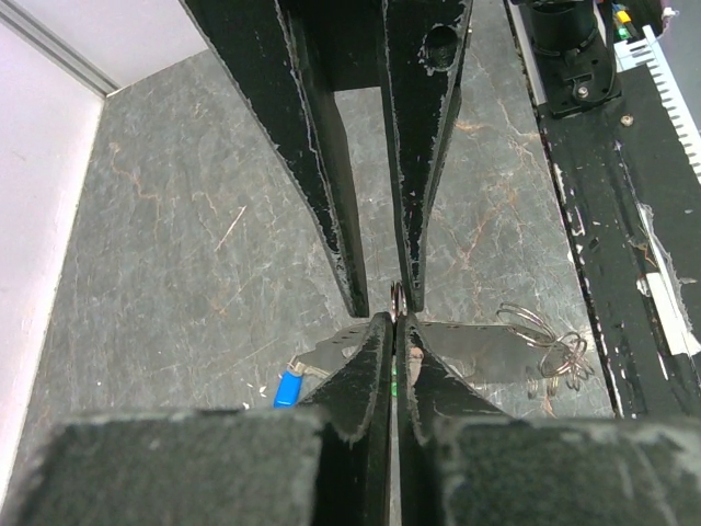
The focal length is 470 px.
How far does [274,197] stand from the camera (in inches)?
24.04

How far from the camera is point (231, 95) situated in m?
0.737

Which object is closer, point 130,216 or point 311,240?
point 311,240

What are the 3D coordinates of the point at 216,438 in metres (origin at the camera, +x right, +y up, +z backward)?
(-0.009, -0.012, -0.033)

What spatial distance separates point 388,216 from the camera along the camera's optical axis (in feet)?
1.703

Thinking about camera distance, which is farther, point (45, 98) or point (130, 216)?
point (45, 98)

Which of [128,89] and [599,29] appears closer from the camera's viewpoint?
[599,29]

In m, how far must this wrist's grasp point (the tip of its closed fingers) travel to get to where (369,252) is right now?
0.364

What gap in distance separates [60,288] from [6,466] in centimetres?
23.9

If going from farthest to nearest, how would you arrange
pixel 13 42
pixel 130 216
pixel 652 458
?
pixel 13 42 → pixel 130 216 → pixel 652 458

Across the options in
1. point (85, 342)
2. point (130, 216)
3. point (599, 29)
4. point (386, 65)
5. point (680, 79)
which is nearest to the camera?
point (386, 65)

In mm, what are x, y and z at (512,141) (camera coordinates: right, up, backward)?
(171, 128, -483)

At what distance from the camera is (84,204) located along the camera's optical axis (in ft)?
2.622

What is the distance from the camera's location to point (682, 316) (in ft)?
1.141

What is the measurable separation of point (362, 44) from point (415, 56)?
0.040 m

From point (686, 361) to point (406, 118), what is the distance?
35.1 centimetres

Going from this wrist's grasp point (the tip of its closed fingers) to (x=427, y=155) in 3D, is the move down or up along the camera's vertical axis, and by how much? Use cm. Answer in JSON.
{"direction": "up", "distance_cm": 4.6}

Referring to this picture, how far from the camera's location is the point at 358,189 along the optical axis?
0.554 meters

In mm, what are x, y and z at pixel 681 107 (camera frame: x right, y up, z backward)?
(311, 146, -410)

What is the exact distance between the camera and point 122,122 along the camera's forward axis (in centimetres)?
85.1

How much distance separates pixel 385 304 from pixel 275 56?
15.24 inches

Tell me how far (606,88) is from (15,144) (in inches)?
32.69

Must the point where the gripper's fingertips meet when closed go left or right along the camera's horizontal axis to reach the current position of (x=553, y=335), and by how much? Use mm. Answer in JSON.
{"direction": "right", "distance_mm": 161}

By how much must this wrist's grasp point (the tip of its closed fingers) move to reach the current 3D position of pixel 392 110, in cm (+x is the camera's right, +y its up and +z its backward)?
(-0.4, 5.5, 3.8)

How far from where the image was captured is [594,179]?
1.396 feet

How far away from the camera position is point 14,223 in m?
0.744

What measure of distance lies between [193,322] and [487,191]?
1.236ft
